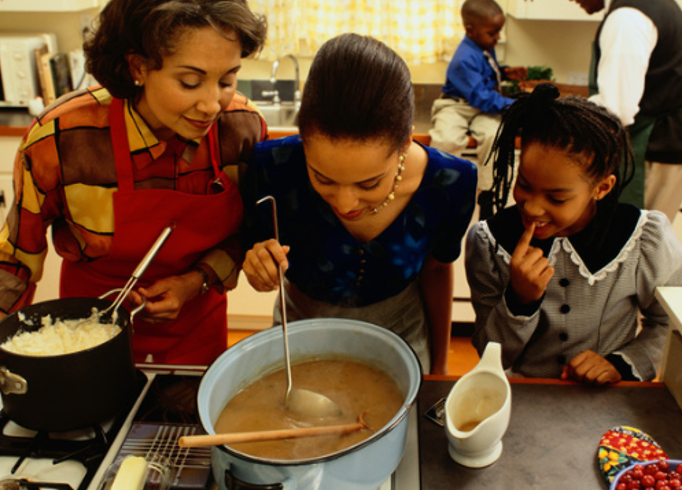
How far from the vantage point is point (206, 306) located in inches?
58.3

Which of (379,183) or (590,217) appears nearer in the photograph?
(379,183)

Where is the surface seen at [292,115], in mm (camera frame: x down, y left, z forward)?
(-593, 221, 3275)

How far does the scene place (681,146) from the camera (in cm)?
265

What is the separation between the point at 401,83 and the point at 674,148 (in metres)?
1.98

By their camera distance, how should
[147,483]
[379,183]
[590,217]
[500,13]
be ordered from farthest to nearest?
[500,13], [590,217], [379,183], [147,483]

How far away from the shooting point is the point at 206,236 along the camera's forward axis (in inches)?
53.0

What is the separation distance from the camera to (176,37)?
43.8 inches

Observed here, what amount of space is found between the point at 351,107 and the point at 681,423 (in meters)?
0.68

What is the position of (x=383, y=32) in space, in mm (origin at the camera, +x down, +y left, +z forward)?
(-984, -197, 3281)

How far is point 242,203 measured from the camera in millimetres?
1360

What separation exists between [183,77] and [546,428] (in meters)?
0.78

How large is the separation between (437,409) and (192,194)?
1.89ft

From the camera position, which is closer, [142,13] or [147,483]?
[147,483]

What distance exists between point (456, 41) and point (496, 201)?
2078 mm

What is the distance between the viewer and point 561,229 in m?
1.30

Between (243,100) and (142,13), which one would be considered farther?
(243,100)

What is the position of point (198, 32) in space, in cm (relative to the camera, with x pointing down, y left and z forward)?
(-33, 22, 112)

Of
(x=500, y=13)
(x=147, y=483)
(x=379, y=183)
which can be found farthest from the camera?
(x=500, y=13)

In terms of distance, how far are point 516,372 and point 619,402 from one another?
0.99 feet

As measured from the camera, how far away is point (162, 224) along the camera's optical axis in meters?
1.30

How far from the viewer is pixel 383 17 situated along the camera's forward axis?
326 cm

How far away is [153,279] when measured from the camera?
1.37 meters
